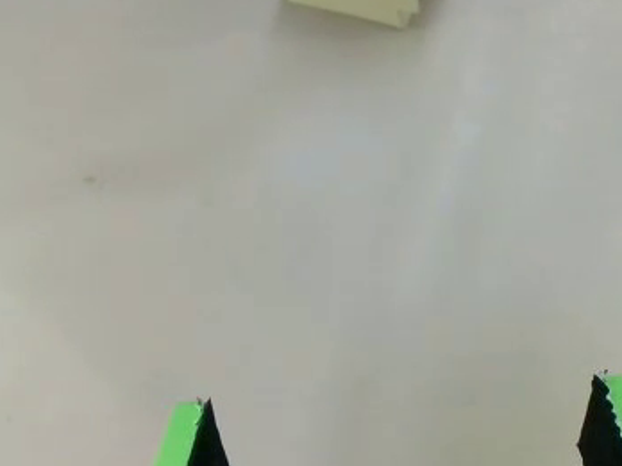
what is distance of pixel [286, 93] to the camera
[m] Just the number.
0.415
Camera-to-pixel [320, 284] range? [m] Just the number.
0.406
What's the distance from my viewpoint to pixel [84, 93]? [m] Just the number.
0.451
